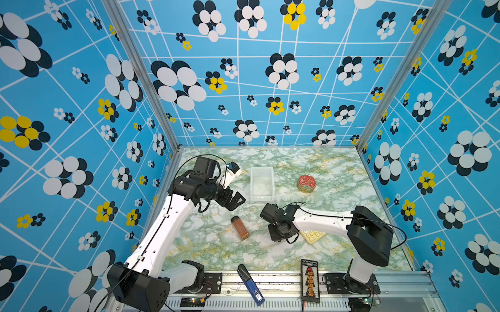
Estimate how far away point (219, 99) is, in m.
1.014
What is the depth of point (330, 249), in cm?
83.4
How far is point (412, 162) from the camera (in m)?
0.853
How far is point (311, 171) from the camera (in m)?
1.106
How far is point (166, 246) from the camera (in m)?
0.435
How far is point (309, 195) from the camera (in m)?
1.001
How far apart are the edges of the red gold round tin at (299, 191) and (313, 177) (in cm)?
11.1
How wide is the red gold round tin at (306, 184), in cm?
9.9
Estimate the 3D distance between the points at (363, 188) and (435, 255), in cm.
38.1
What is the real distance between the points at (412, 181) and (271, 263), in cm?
71.3
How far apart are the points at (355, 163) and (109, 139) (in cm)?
121.9
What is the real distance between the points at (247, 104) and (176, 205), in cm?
73.3
